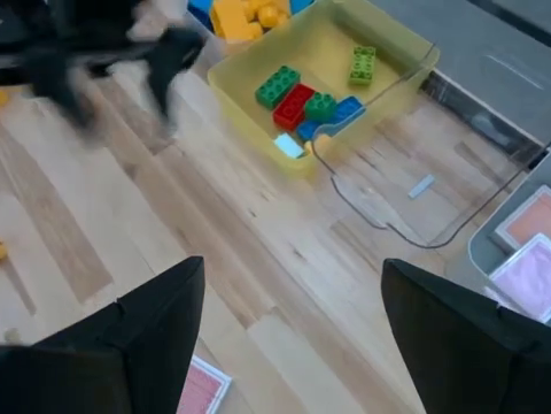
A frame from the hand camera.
From the camera's point of view, is the surface at (434,150) more than 30 centimeters away? True or false?
true
What is the distance between the camera and the surface at (367,263)? Measure in centimetres. Reply in plain English.
44.1 centimeters or so.
I'm trying to tell which is farther from the camera, the surface at (229,345) or the surface at (537,151). Reply in plain English.
Probably the surface at (537,151).
How far into the scene is the surface at (538,234), counting from the camera? Measure in centimetres. Reply in plain English.
Roughly 40.1 centimeters from the viewpoint.
Camera distance of the surface at (178,29)? Measure in centimetres. Reply in plain English.
33.1 centimeters.
How much distance separates the camera from the surface at (300,257)? Measure in centimetres. Reply in plain English.
About 44.6 centimeters.
How much distance lies between the surface at (367,263) and the surface at (300,257), point to point? Measure in centimetres. Reply in plain English.
Just about 7.9 centimeters.
how far between the surface at (178,29) and the surface at (229,345)
Measure in centimetres. Reply in plain English.
Approximately 32.2 centimeters.
